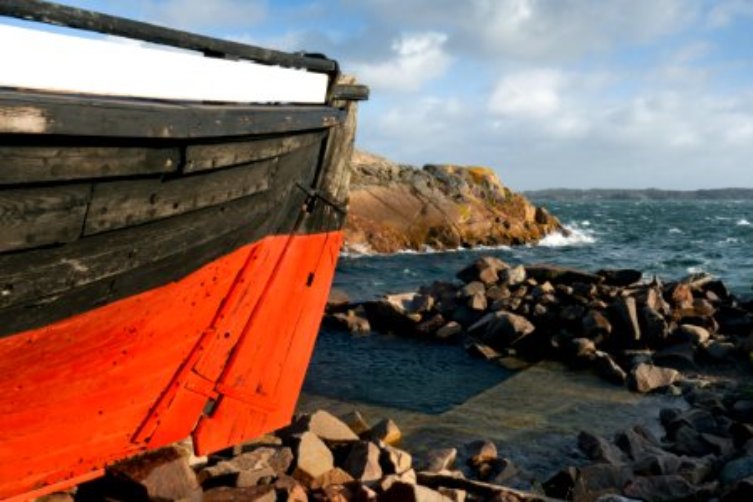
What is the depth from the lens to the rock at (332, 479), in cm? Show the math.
Opposite edges: (310, 487), (354, 480)
Actual size parallel to the image plane ≈ 37.0 cm
Apparent size = √((354 - 310)² + (487 - 480)²) = 45 px
Focal length ≈ 670 px
Depth = focal length · actual size / apparent size = 670 · 37.0 / 45 = 550.9 cm
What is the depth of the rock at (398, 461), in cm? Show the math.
Opposite edges: (379, 459), (412, 459)
Actual size parallel to the image plane ≈ 29.9 cm
Apparent size = 412 - 379 = 33 px
Depth = focal length · actual size / apparent size = 670 · 29.9 / 33 = 607.1 cm
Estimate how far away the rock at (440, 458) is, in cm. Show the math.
Opposite edges: (425, 460), (455, 460)
Actual size parallel to the image plane ≈ 31.1 cm
Apparent size = 455 - 425 = 30 px
Depth = focal length · actual size / apparent size = 670 · 31.1 / 30 = 694.6 cm
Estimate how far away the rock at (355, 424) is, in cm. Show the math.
Opposite edges: (346, 412), (366, 433)
Actual size parallel to the image plane ≈ 31.6 cm
Apparent size = √((366 - 346)² + (433 - 412)²) = 29 px
Depth = focal length · actual size / apparent size = 670 · 31.6 / 29 = 730.1 cm
